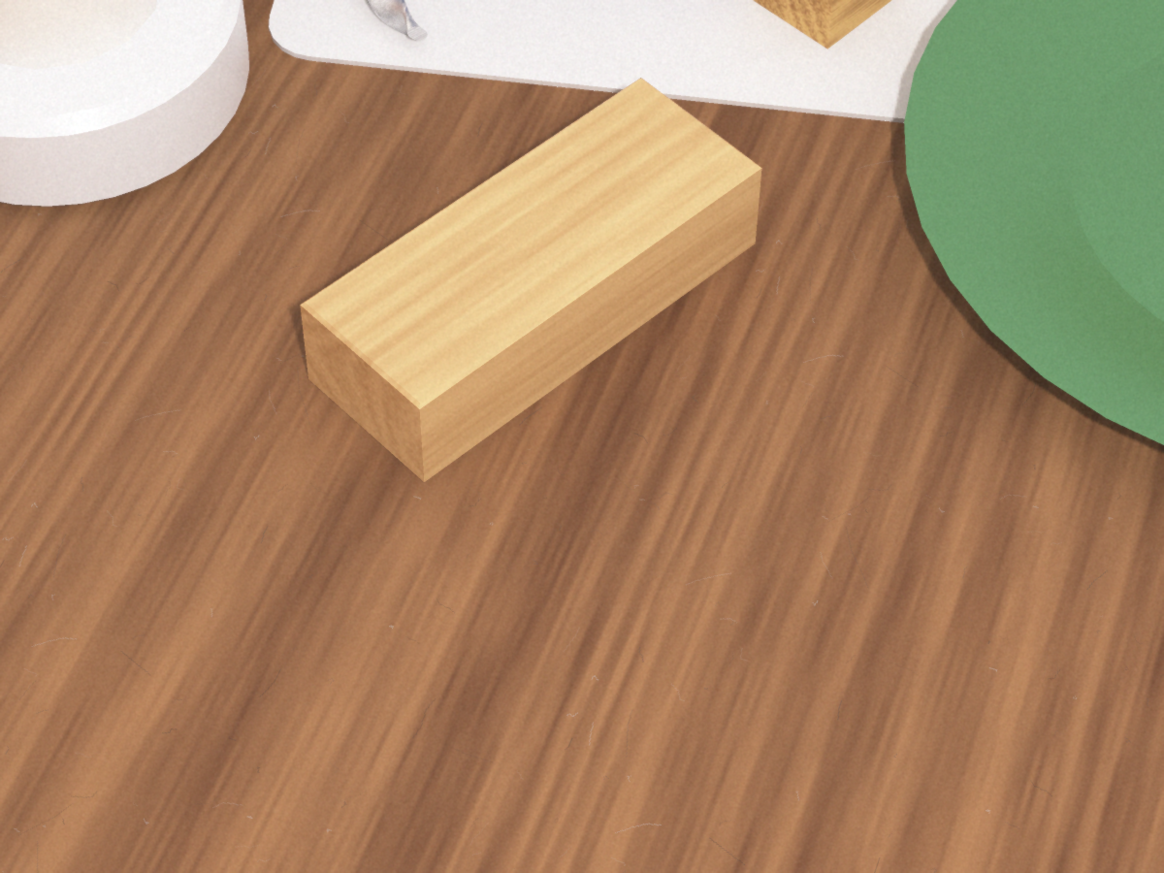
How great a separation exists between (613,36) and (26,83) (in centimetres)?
17.3

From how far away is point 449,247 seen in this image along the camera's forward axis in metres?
0.70

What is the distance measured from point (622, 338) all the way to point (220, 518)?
4.67 inches

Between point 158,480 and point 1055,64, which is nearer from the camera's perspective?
point 158,480

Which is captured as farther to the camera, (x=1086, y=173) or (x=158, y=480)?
(x=1086, y=173)

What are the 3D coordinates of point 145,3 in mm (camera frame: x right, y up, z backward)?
(-120, 119, -742)

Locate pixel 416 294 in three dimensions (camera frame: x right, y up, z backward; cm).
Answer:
(-4.2, 3.6, -68.9)

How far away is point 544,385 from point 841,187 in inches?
4.44

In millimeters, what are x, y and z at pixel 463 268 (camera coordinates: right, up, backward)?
(-31, 43, -695)

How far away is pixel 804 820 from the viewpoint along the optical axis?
633 millimetres

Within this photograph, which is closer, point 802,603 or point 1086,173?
point 802,603

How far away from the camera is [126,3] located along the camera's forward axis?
2.402ft

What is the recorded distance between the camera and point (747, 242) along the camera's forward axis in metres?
0.74

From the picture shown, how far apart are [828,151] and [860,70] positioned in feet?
0.11

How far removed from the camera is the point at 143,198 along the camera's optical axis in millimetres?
752

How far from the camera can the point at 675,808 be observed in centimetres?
63.4

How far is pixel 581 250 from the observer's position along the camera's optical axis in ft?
2.29

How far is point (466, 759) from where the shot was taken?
64.2cm

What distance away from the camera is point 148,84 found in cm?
73.1

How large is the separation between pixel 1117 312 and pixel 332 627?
0.23 meters

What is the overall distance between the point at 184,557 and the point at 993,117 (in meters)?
0.26
